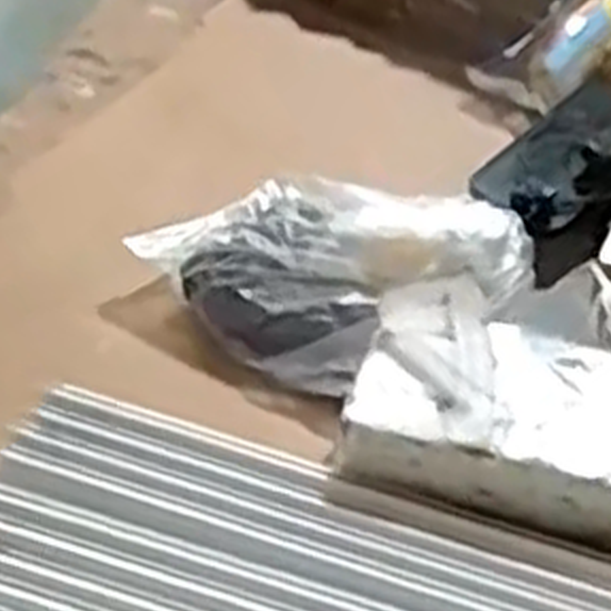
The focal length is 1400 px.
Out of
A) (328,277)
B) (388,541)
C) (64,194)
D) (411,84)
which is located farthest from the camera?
(411,84)

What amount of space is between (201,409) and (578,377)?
0.821ft

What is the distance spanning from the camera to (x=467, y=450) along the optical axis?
0.760 m

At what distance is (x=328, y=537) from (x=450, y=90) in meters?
0.523

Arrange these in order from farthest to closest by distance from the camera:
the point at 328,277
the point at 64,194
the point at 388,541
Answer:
the point at 64,194, the point at 328,277, the point at 388,541

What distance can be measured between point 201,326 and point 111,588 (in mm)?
223

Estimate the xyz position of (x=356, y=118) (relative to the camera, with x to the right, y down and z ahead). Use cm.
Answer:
(4.1, -14.8, 112.8)

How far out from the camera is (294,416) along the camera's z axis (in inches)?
35.42

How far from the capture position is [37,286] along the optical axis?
983 millimetres

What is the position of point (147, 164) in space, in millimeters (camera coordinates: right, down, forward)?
(-118, -104, 1062)

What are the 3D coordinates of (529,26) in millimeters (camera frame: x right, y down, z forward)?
(184, -228, 1166)

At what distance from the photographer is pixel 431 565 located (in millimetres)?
748

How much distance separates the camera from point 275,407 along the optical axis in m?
0.903

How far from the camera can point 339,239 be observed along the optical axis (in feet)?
3.083

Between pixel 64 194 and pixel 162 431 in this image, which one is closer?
pixel 162 431

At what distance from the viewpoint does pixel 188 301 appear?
0.936m

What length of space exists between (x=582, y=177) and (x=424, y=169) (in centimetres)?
15.2

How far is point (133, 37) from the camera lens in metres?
1.208

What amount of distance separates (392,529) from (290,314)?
0.206 meters

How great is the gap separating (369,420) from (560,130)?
0.396m

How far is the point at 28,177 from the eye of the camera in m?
1.063

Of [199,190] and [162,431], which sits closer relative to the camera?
[162,431]

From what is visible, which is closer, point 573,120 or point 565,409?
point 565,409
